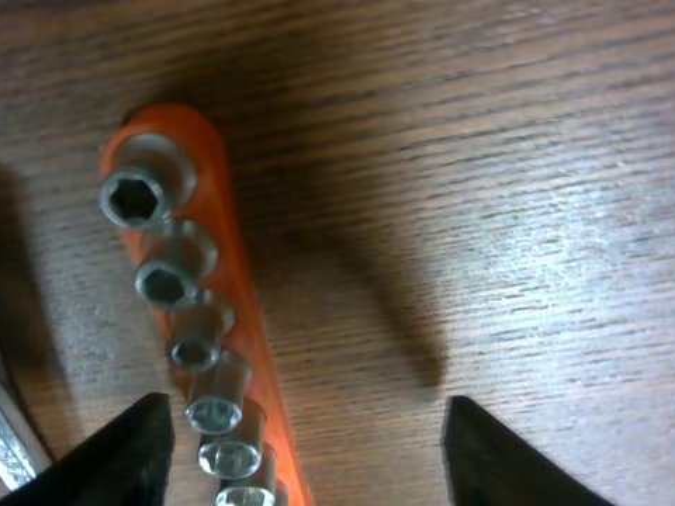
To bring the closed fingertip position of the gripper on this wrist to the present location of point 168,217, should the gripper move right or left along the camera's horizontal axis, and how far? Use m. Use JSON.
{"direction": "left", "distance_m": 0.017}

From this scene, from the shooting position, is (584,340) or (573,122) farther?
(584,340)

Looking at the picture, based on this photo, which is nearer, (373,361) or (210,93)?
(210,93)

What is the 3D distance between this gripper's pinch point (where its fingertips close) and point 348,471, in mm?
32

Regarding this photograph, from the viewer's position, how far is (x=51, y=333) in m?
0.09

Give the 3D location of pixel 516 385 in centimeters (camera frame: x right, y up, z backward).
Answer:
(4.0, -2.9, -10.4)

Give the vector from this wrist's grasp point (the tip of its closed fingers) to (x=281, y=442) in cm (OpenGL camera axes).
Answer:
(-0.6, -0.7, -0.5)

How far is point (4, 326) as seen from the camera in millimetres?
87

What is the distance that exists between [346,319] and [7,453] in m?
0.08

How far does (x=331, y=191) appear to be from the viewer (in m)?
0.08

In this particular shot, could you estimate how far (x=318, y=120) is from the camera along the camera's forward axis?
0.234 feet

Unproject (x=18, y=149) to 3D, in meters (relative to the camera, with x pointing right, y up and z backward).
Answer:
(-0.052, 0.017, -0.070)

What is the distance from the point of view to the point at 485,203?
81 mm

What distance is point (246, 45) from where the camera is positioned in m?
0.07

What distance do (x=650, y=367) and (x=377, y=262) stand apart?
0.222ft

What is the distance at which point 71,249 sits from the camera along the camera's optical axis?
3.13 inches

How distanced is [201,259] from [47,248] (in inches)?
1.44

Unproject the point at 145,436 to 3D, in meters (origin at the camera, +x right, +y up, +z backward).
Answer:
(-0.034, -0.032, -0.078)

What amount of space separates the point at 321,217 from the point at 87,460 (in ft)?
0.17

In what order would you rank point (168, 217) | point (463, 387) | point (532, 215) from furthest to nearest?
1. point (463, 387)
2. point (532, 215)
3. point (168, 217)

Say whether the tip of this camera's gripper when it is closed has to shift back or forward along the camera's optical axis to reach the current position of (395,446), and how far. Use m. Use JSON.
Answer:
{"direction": "forward", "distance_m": 0.018}

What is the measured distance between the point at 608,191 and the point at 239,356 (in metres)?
0.07

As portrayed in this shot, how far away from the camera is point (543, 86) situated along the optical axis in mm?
71

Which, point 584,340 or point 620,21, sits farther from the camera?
point 584,340

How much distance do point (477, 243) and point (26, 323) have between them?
0.09 metres

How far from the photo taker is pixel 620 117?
75 mm

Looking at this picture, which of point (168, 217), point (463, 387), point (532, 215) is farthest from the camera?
point (463, 387)
